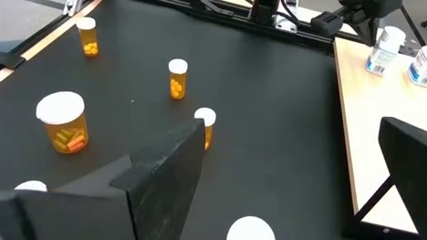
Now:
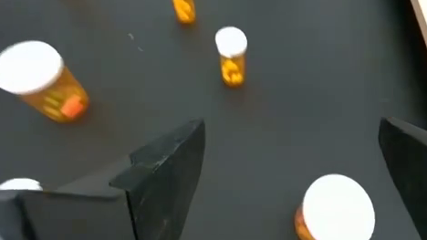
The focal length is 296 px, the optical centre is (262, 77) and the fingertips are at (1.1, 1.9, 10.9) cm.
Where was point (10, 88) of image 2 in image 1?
[44, 120]
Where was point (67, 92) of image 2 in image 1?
[75, 132]
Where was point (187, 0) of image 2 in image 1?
[181, 83]
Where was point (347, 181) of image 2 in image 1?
[260, 222]
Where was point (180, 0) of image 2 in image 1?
[175, 82]
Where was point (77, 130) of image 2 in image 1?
[73, 160]
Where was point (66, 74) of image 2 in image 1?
[81, 119]
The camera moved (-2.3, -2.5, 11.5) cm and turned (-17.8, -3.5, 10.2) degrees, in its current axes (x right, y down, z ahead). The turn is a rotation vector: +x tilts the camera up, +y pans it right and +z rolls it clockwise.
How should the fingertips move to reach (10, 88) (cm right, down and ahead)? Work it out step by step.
Same point in image 1: (44, 120)
Lens distortion: small
With the camera's turn undone = (44, 120) rotated by (17.8, 3.5, -10.2) degrees = (76, 62)
Parallax in x = 76 − 10 = 66 px
Pixels from centre = 76 − 262 = -186 px
Depth = (focal length × move right − pixels from centre × move ahead) ÷ parallax = (296 × (-2.3) − (-186) × 11.5) ÷ 66 = (-680.8 − (-2139)) ÷ 66 = 1458.2 ÷ 66 = 22.1 cm
Right of the camera ≈ -19.1 cm
Down from the camera ≈ 0.9 cm
From the fingertips = (right, down, depth) − fingertips = (-19.1, 0.9, 22.1) − (1.1, 1.9, 10.9) = (-20.2, -1.0, 11.2) cm
Is that point where the fingertips would close? no
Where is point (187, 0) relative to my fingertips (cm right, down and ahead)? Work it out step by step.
Same point in image 1: (181, 83)
Lens distortion: small
With the camera's turn undone = (181, 83) rotated by (17.8, 3.5, -10.2) degrees = (192, 3)
Parallax in x = 192 − 187 = 5 px, too small to triangulate
Depth by eye ≈ 32.4 cm
Right of the camera = (x − centre x) × depth ÷ focal length = (187 − 262) × 32.4 ÷ 296 = -8.2 cm
Down from the camera = (y − centre y) × depth ÷ focal length = (0 − 77) × 32.4 ÷ 296 = -8.4 cm
From the fingertips = (right, down, depth) − fingertips = (-8.2, -8.4, 32.4) − (1.1, 1.9, 10.9) = (-9.3, -10.3, 21.5) cm
Is that point where the fingertips would close? no
